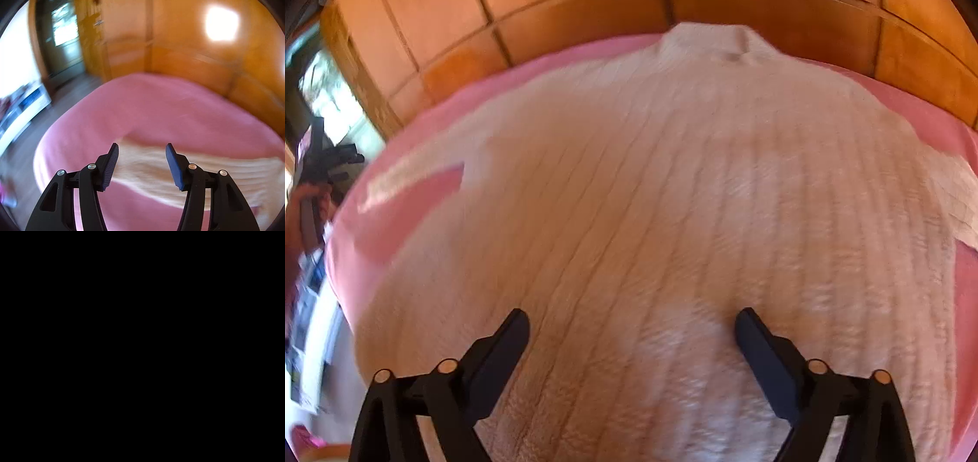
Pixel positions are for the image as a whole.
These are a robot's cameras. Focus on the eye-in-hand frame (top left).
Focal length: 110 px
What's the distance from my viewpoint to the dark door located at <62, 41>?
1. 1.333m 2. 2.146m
1. 1.333m
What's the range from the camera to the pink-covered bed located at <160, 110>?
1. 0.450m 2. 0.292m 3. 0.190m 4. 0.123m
2. 0.292m
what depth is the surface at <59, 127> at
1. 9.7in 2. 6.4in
1. 9.7in
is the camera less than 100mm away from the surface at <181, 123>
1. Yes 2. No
2. No
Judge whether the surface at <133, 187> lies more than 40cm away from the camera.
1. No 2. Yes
1. No
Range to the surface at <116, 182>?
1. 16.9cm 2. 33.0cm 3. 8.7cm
1. 16.9cm
